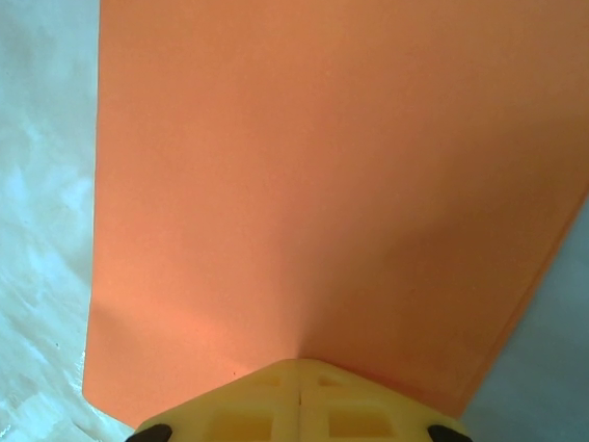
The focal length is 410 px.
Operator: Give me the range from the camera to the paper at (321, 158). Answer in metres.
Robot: about 0.072m
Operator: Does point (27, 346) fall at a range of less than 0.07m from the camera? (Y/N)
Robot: N
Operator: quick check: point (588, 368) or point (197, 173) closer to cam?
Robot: point (588, 368)
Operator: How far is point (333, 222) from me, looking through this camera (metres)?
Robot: about 0.075m
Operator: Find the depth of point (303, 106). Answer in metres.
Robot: about 0.071m
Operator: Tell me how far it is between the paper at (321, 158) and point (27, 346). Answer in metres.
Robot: about 0.150m
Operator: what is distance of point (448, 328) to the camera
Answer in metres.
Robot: about 0.071m
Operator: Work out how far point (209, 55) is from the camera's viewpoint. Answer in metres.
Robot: about 0.077m
